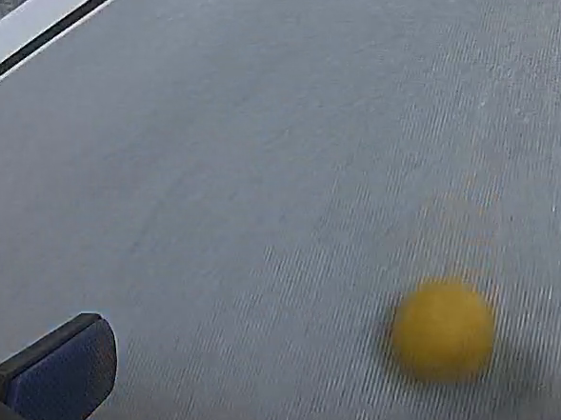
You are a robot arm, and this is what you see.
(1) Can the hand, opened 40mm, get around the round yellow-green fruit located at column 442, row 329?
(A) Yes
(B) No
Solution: (A)
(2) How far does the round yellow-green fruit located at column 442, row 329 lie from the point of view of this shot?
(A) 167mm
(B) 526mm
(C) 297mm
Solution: (A)
